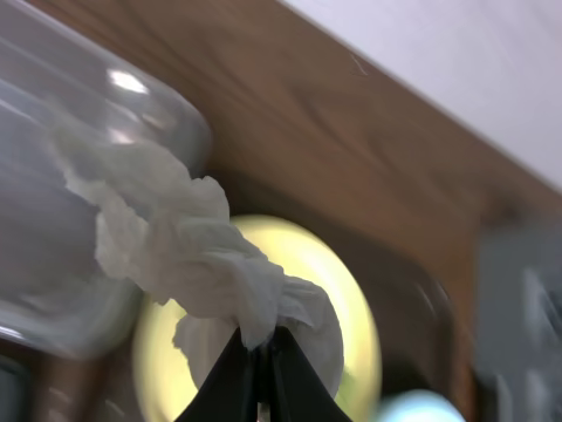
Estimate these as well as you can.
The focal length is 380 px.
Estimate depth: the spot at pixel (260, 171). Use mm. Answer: Its depth is about 328 mm.
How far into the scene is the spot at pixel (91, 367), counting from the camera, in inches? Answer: The depth is 8.9 in.
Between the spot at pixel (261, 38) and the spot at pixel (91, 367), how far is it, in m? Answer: Estimated: 0.318 m.
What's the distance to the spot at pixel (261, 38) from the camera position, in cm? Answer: The spot at pixel (261, 38) sits about 37.2 cm away.
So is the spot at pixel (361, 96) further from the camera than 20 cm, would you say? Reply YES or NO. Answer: YES
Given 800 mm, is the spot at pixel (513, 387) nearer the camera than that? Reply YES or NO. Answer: YES
